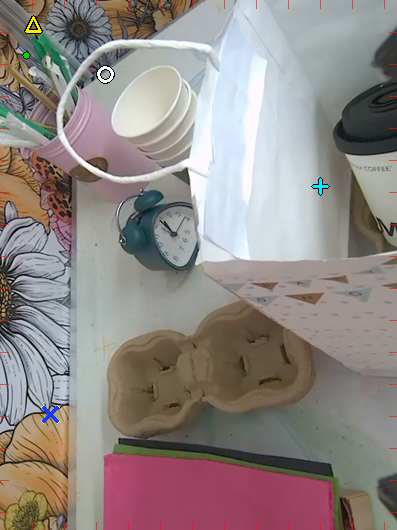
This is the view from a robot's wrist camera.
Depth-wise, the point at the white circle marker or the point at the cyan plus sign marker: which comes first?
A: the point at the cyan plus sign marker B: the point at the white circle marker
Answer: A
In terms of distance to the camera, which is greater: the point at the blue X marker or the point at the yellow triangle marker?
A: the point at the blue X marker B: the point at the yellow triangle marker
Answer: B
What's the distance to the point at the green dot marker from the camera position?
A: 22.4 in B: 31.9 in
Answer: B
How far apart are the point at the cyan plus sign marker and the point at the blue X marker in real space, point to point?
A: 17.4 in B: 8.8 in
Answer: A
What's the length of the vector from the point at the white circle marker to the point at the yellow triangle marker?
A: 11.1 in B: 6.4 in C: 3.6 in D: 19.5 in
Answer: B
